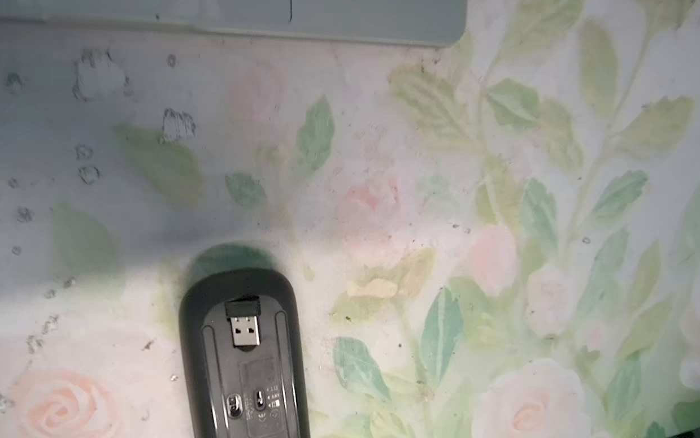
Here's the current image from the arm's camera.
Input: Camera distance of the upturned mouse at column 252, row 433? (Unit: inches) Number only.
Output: 6.4
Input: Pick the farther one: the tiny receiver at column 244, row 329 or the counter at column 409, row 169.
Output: counter
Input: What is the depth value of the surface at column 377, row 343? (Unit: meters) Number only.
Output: 0.212
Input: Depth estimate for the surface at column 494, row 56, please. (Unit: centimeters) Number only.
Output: 22.1
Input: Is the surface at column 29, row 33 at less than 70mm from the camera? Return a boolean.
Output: False
